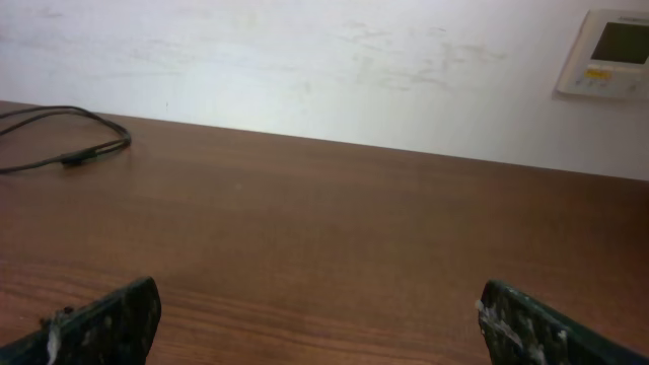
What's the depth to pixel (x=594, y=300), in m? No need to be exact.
Its depth is about 0.34 meters.
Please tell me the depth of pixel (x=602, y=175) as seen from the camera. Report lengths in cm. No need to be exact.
It's about 60 centimeters away.
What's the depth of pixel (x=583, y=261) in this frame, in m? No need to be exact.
0.39 meters or so.
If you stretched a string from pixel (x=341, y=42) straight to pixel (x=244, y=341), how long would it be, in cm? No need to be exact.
About 46 centimeters, straight-line.
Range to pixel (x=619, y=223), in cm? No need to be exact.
47 centimeters from the camera.
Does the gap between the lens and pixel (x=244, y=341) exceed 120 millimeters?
Yes
